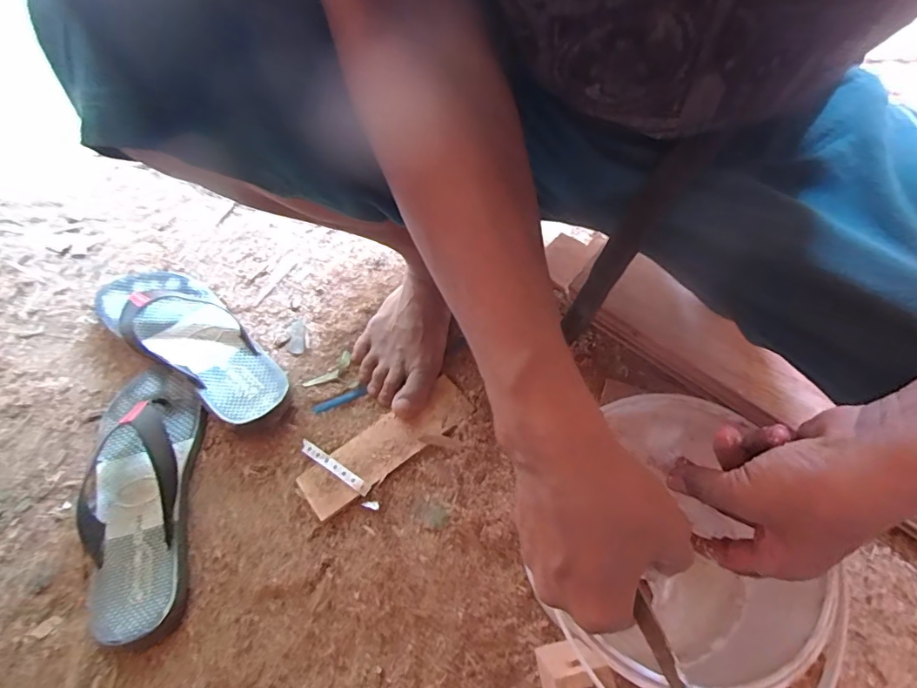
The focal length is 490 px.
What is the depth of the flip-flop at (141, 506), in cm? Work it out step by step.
Endpoints: (154, 365), (124, 648)
Actual span ≈ 27.5 cm
Span in pixels = √((154 − 124)² + (648 − 365)²) = 285 px
Depth = focal length × actual span ÷ span in pixels = 490 × 27.5 ÷ 285 = 47.3 cm
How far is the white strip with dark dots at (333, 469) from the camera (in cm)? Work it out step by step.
Endpoints: (302, 443), (368, 491)
Actual span ≈ 8.4 cm
Span in pixels = √((368 − 302)² + (491 − 443)²) = 82 px
Depth = focal length × actual span ÷ span in pixels = 490 × 8.4 ÷ 82 = 50.2 cm
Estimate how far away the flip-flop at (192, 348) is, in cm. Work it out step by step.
Endpoints: (116, 278), (278, 407)
Actual span ≈ 23.7 cm
Span in pixels = √((278 − 116)² + (407 − 278)²) = 207 px
Depth = focal length × actual span ÷ span in pixels = 490 × 23.7 ÷ 207 = 56.1 cm
